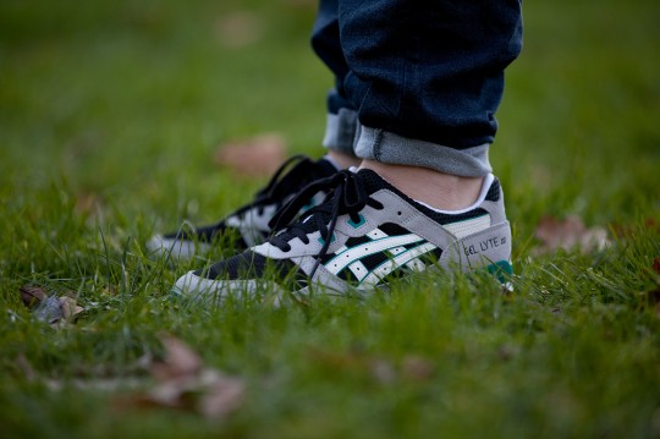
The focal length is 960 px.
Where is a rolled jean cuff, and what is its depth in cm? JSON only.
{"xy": [422, 153], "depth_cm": 83.3}
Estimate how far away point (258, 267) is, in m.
0.827
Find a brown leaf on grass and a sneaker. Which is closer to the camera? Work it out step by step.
Brown leaf on grass: at (188, 384), depth ≈ 67.2 cm
Sneaker: at (362, 242), depth ≈ 83.4 cm
Compare the depths: 67.2 < 83.4
Closer: brown leaf on grass
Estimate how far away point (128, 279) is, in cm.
85.7
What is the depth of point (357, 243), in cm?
83.4
